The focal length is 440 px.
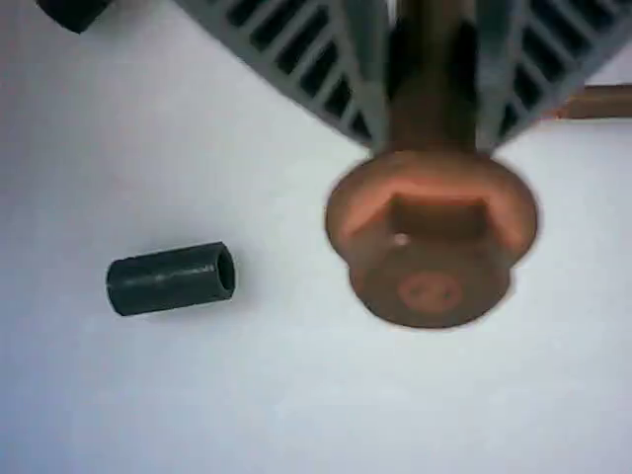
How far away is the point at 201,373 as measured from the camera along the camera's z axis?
0.28 m

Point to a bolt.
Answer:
(432, 237)

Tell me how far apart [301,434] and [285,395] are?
2.5cm

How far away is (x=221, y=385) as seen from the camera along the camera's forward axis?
277 mm

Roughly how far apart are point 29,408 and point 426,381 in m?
0.24

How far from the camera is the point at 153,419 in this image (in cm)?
27.1

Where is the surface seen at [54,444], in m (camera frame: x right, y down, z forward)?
(-0.155, 0.124, 0.265)

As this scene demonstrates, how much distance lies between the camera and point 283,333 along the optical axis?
287mm

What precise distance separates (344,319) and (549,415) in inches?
5.58

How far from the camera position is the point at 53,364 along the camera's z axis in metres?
0.28

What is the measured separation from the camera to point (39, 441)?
265mm

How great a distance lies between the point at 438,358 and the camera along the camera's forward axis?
28.8cm

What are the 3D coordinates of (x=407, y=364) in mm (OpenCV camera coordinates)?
(59, 82, 286)

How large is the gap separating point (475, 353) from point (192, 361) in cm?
18.1

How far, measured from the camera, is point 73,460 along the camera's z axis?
0.26m
